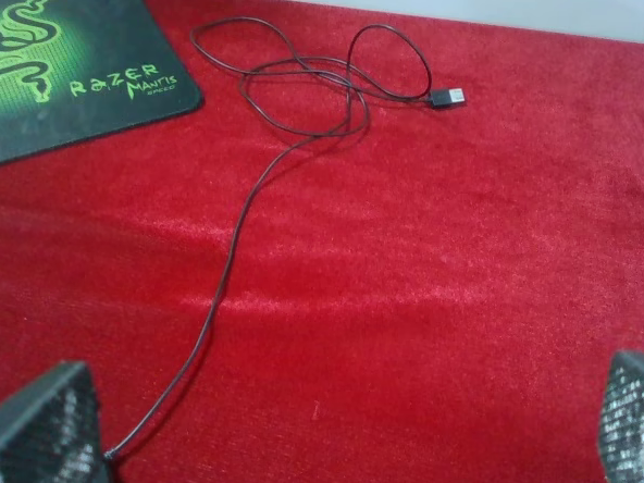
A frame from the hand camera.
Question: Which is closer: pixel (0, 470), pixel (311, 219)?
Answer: Pixel (0, 470).

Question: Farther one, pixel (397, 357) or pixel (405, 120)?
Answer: Pixel (405, 120).

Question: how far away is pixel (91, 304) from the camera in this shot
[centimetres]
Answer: 42.1 centimeters.

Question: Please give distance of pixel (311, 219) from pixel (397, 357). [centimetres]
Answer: 12.3 centimeters.

